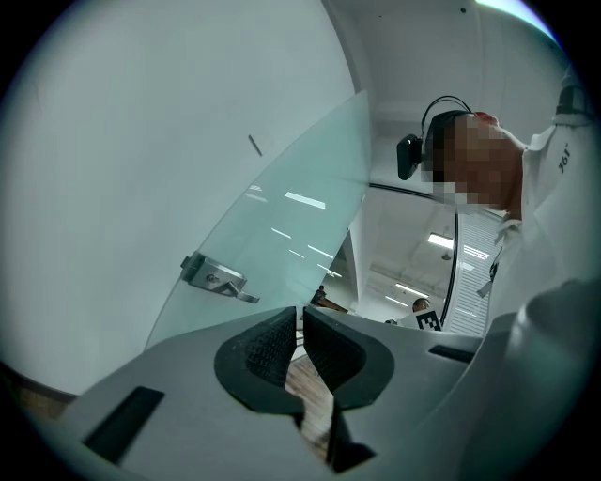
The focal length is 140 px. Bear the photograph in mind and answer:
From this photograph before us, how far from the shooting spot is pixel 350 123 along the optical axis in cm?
72.3

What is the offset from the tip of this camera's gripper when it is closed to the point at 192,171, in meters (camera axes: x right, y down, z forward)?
(-0.291, -0.234, 0.187)

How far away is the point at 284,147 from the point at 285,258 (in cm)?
45.5

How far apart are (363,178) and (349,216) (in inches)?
17.13

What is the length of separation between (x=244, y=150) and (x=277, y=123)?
170mm

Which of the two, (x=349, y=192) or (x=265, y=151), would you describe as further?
(x=349, y=192)

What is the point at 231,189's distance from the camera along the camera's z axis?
405 millimetres

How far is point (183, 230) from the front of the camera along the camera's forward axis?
332mm

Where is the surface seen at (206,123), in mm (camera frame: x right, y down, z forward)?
(-242, -300, 262)

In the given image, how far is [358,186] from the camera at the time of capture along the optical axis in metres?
1.17

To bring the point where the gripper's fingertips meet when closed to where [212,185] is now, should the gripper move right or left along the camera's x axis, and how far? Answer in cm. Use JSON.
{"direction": "left", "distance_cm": 26.1}

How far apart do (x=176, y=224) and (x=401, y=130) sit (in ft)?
7.65

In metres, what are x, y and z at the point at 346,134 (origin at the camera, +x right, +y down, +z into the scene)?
(0.284, -0.645, 0.728)

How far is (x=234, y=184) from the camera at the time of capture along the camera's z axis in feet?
1.33

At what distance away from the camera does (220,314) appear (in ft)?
1.28

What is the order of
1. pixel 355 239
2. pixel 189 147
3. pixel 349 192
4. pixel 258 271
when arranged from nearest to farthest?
1. pixel 189 147
2. pixel 258 271
3. pixel 349 192
4. pixel 355 239

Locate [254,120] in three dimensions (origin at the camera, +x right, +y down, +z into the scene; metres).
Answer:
(-0.146, -0.376, 0.356)

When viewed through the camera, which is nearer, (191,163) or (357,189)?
(191,163)

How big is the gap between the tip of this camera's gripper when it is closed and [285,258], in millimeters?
506

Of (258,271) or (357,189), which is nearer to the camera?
(258,271)

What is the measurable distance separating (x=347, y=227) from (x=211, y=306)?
1.17m

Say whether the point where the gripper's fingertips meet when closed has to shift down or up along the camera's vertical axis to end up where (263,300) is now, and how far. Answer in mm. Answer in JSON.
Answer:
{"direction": "down", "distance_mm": 197}

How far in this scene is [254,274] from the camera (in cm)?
47.7

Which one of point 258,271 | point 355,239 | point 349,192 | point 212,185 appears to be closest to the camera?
point 212,185

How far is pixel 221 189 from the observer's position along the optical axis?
1.250 ft

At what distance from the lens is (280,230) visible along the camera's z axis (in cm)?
53.0

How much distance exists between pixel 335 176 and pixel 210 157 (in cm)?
64.9
